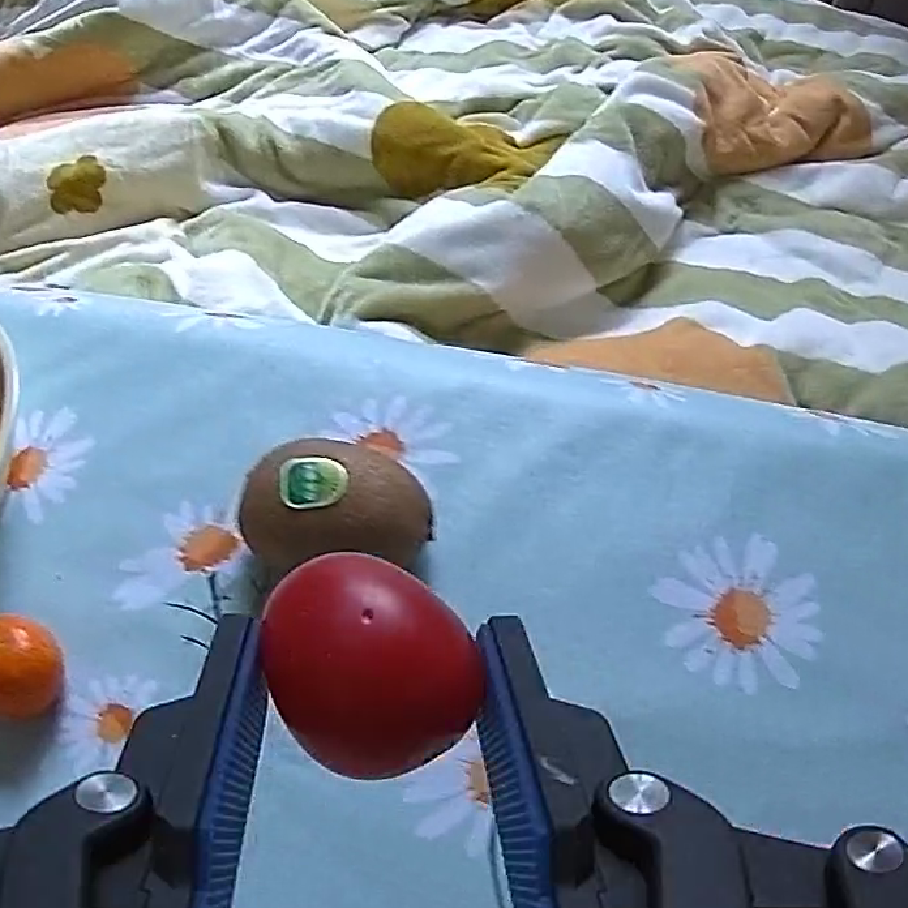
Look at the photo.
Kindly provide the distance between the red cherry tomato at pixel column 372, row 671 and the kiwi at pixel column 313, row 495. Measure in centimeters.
15.6 cm
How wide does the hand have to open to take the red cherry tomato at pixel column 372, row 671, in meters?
0.028 m
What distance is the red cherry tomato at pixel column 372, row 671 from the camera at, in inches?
4.1 in
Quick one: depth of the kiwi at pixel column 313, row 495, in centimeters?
25.8 cm
